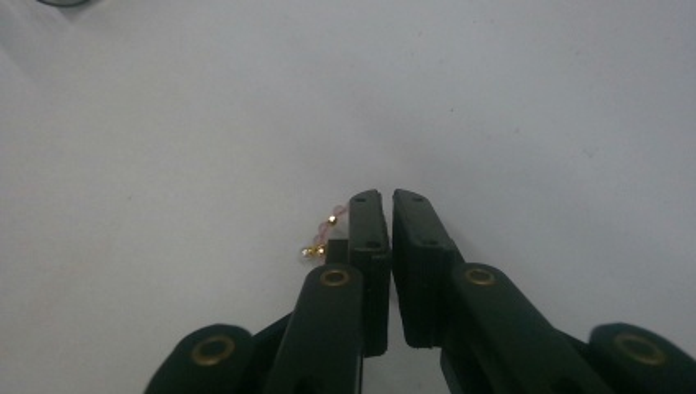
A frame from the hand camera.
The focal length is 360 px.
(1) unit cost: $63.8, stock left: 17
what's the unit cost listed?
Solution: the unit cost is $63.8.
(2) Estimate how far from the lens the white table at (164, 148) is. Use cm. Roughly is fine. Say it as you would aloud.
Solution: Thirteen centimetres.
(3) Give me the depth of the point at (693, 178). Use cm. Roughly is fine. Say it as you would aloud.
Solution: Thirteen centimetres.
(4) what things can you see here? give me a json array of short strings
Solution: ["black gripper", "string of small pink and gold beads", "white surface", "edge of a round object in the top left corner"]
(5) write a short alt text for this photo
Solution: black gripper over beads on a white surface
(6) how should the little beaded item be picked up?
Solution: gently, with a light pinch
